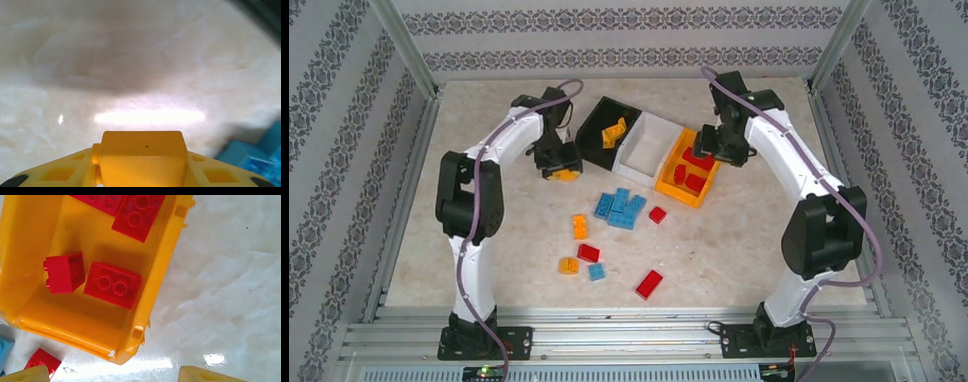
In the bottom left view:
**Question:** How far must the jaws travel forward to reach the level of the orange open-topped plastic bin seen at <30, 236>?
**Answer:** 12.6 cm.

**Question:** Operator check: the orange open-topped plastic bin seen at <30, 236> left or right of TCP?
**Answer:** Left.

